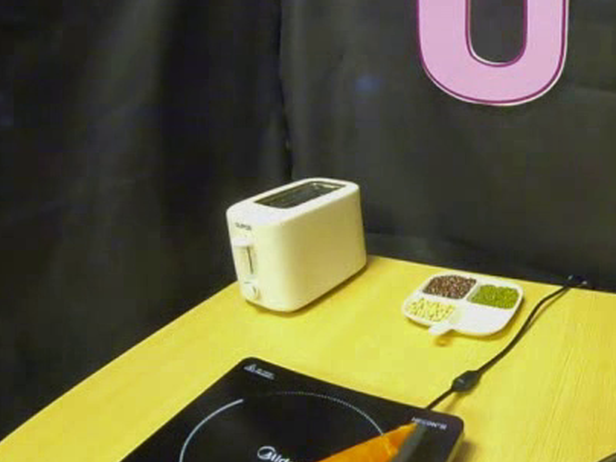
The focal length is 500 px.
Find the distance between point (x=259, y=266) and the camera.
A. 1208 millimetres
B. 696 millimetres
B.

Find the depth of point (x=519, y=284).
A. 350 millimetres
B. 176 millimetres
C. 1378 millimetres
D. 694 millimetres
D.

Order point (x=554, y=375) and point (x=235, y=243) by distance to the camera: which is closest?
A. point (x=554, y=375)
B. point (x=235, y=243)
A.

Does point (x=255, y=444) or point (x=516, y=261) sit farther from the camera?
A. point (x=255, y=444)
B. point (x=516, y=261)
B.

What distance separates point (x=516, y=261) from point (x=519, y=284)?
A. 67 millimetres
B. 39 millimetres
A.

Tell me how far into the scene point (x=554, y=383) sits, measured from the camera.
A. 464 millimetres
B. 303 millimetres
C. 198 millimetres
A.

